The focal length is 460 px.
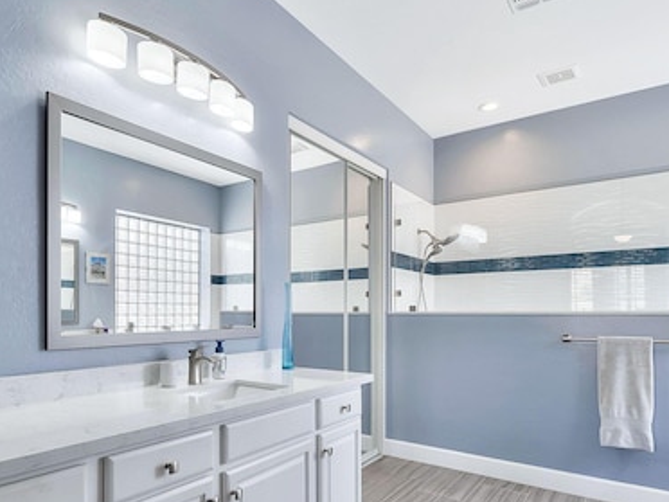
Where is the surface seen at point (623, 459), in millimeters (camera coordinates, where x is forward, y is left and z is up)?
(3042, -1713, -1289)

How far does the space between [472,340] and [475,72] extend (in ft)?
6.01

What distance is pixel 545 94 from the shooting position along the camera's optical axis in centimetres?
381

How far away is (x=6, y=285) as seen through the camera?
49.5 inches

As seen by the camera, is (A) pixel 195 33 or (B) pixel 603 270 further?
(B) pixel 603 270

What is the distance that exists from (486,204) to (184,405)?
3384 millimetres

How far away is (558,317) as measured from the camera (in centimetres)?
333

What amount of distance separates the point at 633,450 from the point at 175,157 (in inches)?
123

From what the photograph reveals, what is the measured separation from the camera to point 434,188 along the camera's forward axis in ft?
14.7

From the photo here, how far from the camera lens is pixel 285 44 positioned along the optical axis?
8.67 feet

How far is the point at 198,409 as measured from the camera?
133 cm

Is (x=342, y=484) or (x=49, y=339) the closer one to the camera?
(x=49, y=339)

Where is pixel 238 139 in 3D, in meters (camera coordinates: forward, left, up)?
(2.26, 0.48, 0.53)

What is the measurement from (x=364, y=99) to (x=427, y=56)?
1.50ft

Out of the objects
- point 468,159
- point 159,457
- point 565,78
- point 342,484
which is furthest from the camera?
point 468,159

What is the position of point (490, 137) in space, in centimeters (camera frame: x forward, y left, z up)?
(428, -123, 90)

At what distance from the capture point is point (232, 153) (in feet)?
7.30

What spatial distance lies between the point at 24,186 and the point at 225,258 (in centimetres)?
94

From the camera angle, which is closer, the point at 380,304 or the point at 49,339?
the point at 49,339

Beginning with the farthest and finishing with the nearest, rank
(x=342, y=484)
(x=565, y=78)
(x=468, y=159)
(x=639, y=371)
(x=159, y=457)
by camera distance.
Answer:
(x=468, y=159) → (x=565, y=78) → (x=639, y=371) → (x=342, y=484) → (x=159, y=457)

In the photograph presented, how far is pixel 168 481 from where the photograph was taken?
1.17 metres

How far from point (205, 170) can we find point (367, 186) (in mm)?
1857

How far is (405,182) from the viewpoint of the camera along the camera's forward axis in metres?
3.97
